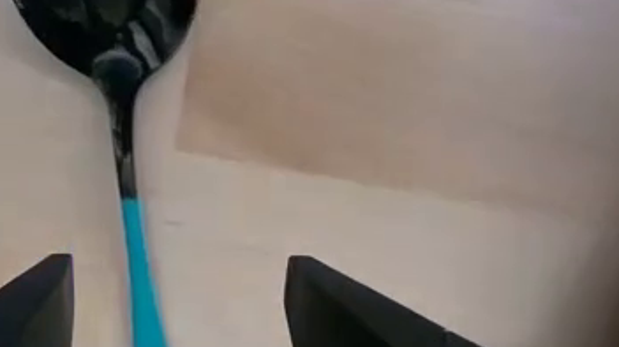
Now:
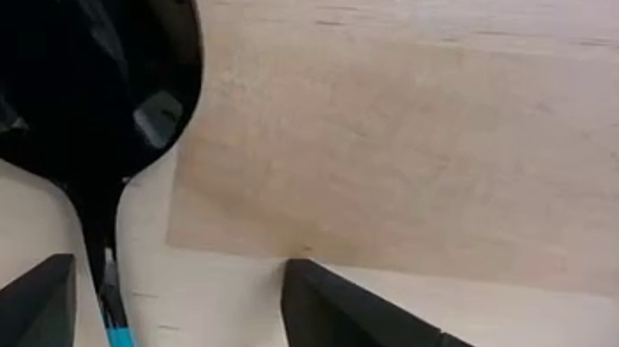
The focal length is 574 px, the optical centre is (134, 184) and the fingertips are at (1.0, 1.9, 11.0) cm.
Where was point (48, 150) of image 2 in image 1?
[87, 39]
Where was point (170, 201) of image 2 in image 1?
[180, 114]
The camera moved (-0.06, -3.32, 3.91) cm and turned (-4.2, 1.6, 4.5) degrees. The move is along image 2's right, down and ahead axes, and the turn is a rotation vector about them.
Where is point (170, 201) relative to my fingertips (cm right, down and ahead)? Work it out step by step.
Same point in image 1: (180, 114)
Lens distortion: small
Without the rotation = (180, 114) rotated by (4.2, -1.6, -4.5) degrees = (157, 68)
Shift in y = 68 − 201 = -133 px
Pixels from centre = 68 − 184 = -116 px
Depth = (focal length × move down − pixels from centre × move ahead) / shift = (574 × (-3.32) − (-116) × 3.91) / (-133) = (-1905.68 − (-453.56)) / (-133) = -1452.12 / (-133) = 10.9 cm
Right of the camera = (x − centre x) × depth / focal length = (170 − 134) × 10.9 / 574 = 0.7 cm
Down from the camera = (y − centre y) × depth / focal length = (201 − 184) × 10.9 / 574 = 0.3 cm
From the fingertips = (right, down, depth) − fingertips = (0.7, 0.3, 10.9) − (1.0, 1.9, 11.0) = (-0.3, -1.6, -0.1) cm
Would the fingertips close on that exact spot? maybe
